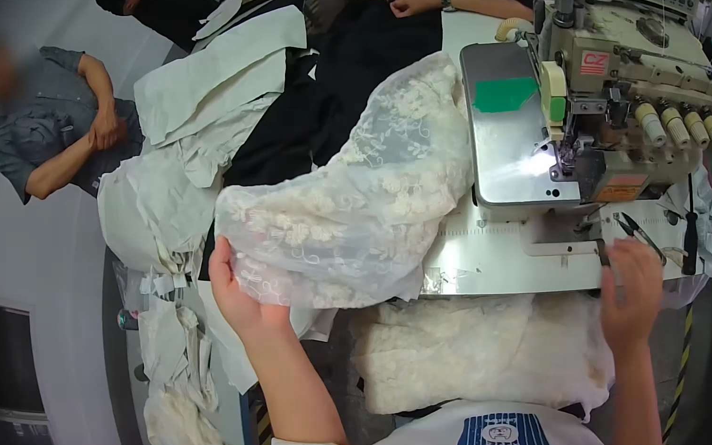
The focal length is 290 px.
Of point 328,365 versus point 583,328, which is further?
point 328,365

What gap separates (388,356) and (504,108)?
37.8cm

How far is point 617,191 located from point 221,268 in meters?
0.446

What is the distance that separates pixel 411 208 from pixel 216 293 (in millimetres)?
211

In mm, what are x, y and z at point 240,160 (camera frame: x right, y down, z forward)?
(-205, -109, 477)

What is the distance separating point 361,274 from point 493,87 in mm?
257

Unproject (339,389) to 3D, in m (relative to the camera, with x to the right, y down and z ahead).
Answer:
(-0.084, 0.746, 1.146)

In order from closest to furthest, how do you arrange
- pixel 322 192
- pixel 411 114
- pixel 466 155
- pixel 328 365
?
pixel 322 192 → pixel 466 155 → pixel 411 114 → pixel 328 365

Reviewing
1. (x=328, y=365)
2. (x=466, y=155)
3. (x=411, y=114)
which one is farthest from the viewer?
(x=328, y=365)

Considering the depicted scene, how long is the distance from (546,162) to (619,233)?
0.555ft

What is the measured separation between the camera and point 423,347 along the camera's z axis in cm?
40.1

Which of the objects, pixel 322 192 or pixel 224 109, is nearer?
pixel 322 192

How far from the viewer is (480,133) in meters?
0.278

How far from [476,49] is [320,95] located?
269 millimetres

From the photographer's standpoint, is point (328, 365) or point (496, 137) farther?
point (328, 365)

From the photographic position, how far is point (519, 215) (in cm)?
32.7

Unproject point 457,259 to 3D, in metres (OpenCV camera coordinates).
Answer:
(0.128, 0.047, 0.352)

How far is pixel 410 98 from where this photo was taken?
36.0cm

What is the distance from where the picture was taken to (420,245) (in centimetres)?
31.6

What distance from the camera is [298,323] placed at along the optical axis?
420 mm

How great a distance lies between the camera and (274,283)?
0.272 m

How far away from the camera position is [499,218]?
0.335m

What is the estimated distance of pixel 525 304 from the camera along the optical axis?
37.4 centimetres
